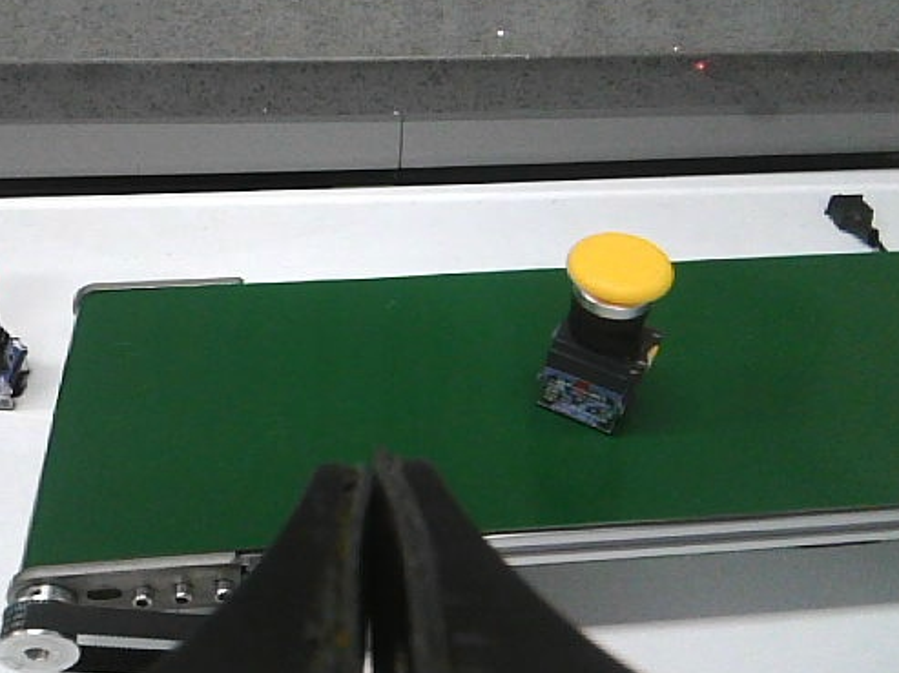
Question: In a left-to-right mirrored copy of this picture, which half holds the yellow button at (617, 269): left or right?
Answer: left

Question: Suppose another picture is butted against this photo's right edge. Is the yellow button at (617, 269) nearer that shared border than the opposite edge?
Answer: yes

